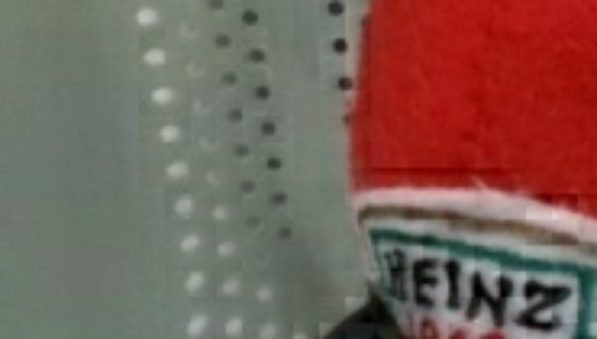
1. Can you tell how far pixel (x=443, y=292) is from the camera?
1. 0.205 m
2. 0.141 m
2
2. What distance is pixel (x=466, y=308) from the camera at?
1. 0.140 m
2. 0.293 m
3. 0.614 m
1
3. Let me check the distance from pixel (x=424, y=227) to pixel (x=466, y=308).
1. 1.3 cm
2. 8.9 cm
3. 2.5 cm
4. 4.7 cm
1
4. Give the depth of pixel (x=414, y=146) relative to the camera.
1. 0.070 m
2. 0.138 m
2
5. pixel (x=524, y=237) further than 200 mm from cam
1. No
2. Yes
1
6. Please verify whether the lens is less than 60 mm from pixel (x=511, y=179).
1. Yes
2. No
2
